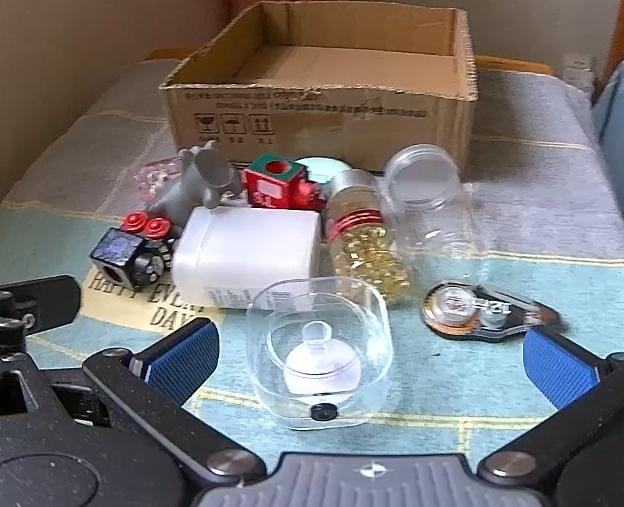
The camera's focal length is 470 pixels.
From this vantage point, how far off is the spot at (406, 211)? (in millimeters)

roughly 353mm

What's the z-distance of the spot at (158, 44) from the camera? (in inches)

roughly 29.0in

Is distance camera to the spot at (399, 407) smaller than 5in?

no

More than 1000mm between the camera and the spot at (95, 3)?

no

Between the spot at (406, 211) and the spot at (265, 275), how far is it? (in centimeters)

roughly 13.4cm

